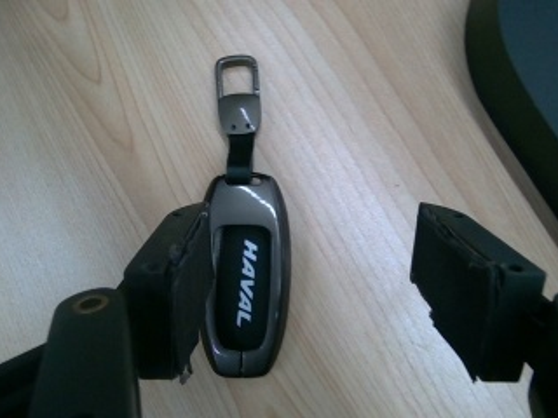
Give the depth of the point at x=192, y=133 relative to the camera. Report lengths in meters. Reply in plain English. Its depth is about 0.187 m.
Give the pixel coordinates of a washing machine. No washing machine in view, so I can't say.
Locate the car key fob and estimate the distance from the camera (meters). x=246, y=288, 0.161 m
Find the metal clasp. Give the pixel, then the depth in meters. x=236, y=86, 0.191 m
